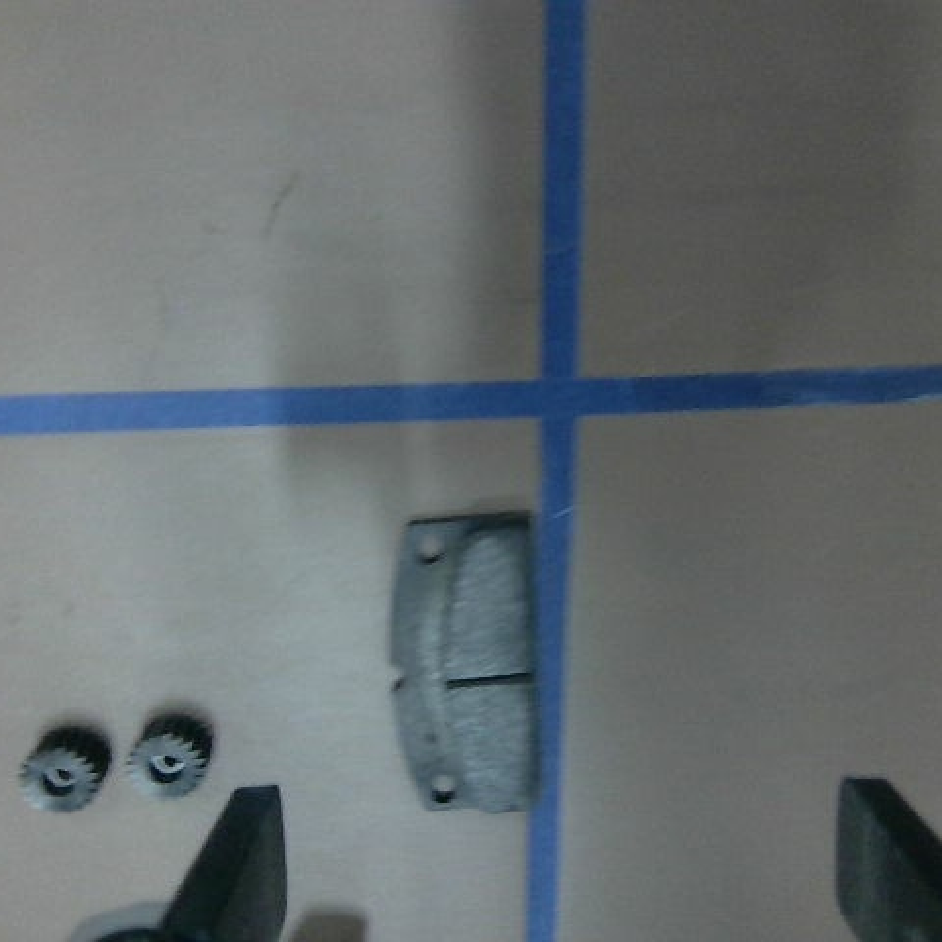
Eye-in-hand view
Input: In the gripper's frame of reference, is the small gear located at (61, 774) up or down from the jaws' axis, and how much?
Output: Down 1.5in
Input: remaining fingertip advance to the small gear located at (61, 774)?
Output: 3.7in
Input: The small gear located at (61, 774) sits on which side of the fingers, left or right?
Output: Left
